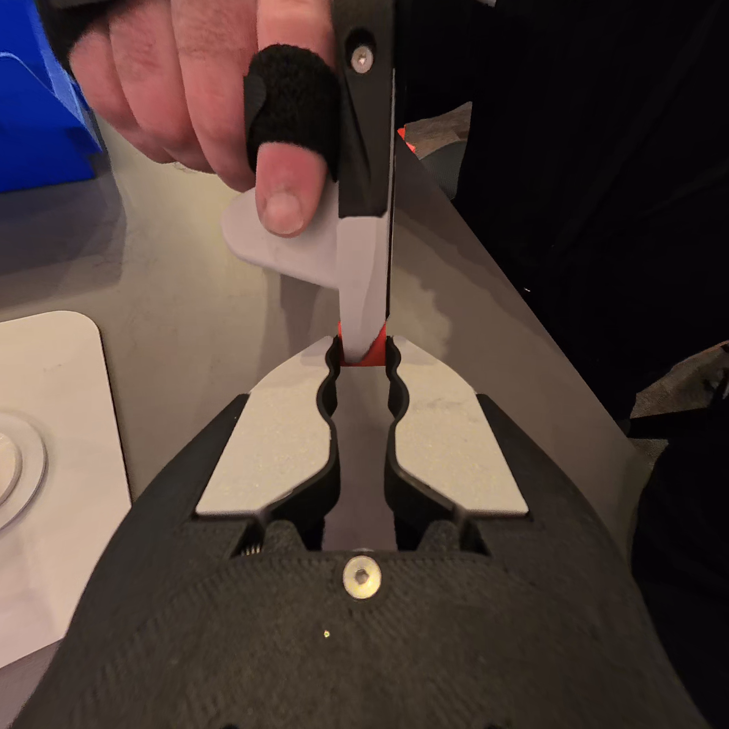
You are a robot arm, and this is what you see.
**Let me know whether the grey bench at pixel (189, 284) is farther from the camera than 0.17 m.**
Yes

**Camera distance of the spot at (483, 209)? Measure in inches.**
Approximately 14 in

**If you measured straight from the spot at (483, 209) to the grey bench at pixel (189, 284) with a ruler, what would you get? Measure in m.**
Approximately 0.32 m

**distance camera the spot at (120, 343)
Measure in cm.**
Approximately 25 cm

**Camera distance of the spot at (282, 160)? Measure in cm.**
Approximately 8 cm

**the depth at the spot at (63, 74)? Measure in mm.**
Approximately 271 mm

